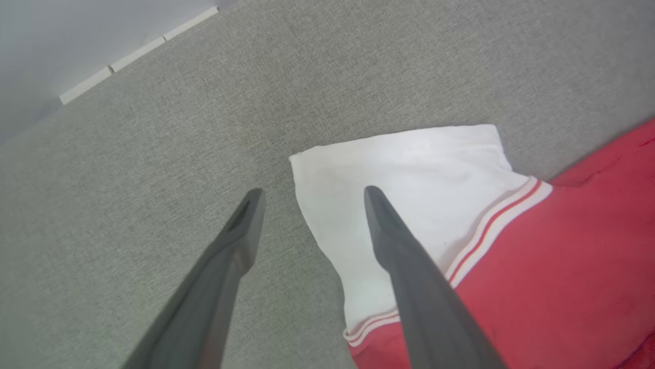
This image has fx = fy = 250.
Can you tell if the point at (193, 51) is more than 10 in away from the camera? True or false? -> False
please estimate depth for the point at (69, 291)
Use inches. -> 6.0 in
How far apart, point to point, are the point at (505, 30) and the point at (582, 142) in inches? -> 3.7 in
